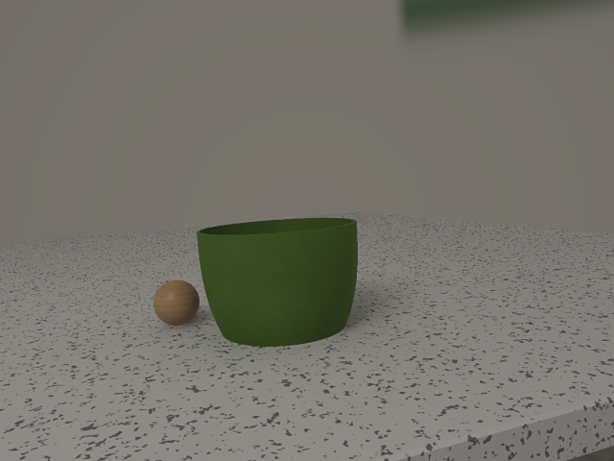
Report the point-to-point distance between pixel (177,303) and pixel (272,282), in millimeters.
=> Approximately 125 mm
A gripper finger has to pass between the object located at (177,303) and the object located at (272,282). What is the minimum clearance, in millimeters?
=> Approximately 21 mm
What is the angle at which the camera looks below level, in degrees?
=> Approximately 6°
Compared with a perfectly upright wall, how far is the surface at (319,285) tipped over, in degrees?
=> Approximately 7°
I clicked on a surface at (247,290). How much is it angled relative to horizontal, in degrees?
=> Approximately 83°
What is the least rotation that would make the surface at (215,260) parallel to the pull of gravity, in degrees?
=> Approximately 2°
